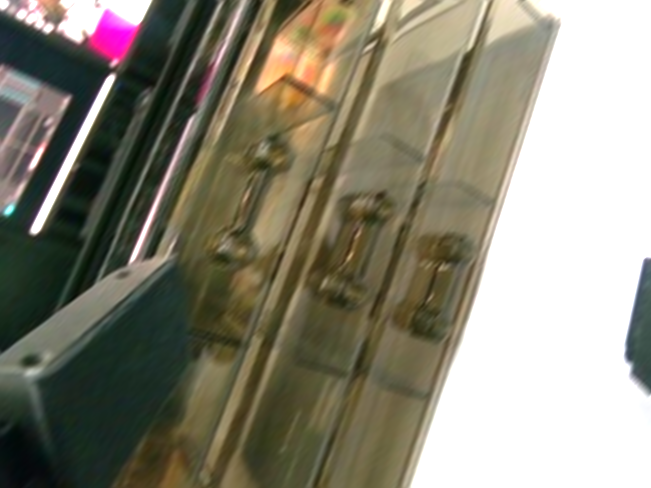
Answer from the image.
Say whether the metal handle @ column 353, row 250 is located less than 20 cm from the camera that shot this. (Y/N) Y
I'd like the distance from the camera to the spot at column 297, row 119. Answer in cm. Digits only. 13.0
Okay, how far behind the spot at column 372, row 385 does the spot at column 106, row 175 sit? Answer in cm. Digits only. 124.2
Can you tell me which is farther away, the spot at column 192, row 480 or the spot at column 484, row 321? spot at column 484, row 321
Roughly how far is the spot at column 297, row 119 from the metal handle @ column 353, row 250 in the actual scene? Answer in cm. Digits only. 4.0
